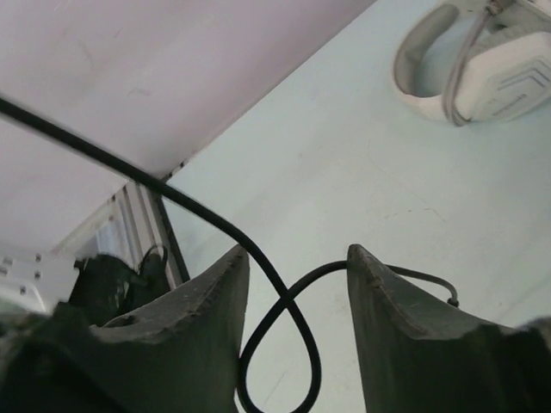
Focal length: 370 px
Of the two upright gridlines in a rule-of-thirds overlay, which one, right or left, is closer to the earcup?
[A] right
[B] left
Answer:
[A] right
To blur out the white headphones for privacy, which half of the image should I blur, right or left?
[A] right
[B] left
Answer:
[A] right
